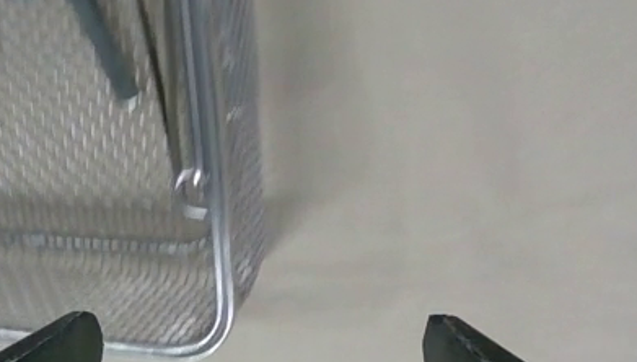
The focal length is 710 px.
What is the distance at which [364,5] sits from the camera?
11.04 inches

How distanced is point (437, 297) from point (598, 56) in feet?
0.375

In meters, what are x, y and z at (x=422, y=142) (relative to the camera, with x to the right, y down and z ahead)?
(0.042, -0.015, 0.288)

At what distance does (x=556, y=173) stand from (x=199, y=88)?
0.141 metres

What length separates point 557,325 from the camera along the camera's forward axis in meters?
0.294

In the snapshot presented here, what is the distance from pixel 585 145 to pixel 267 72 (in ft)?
0.420

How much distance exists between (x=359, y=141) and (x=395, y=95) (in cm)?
2.4

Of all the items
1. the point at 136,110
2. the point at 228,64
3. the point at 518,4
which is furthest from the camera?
the point at 136,110

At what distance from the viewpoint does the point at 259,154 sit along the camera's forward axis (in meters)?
0.302

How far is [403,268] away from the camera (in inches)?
11.95

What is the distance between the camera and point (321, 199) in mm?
305

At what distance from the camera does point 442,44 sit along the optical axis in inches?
10.90

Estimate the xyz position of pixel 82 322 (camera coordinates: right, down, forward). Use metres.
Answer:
(-0.046, 0.027, 0.134)

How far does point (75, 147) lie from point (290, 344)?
13.6cm

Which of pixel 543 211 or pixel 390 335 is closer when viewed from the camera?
pixel 543 211

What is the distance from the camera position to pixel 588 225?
281 millimetres

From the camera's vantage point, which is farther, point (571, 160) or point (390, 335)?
point (390, 335)

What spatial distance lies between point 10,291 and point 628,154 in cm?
29.7

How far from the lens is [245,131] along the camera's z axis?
11.45 inches

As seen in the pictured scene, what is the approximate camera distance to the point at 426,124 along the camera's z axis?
28.6 centimetres

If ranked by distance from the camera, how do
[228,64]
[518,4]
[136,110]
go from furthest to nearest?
[136,110] → [228,64] → [518,4]

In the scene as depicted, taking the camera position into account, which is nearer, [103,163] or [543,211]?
[543,211]

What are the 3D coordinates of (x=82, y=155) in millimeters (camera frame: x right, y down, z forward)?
(-110, -12, 326)
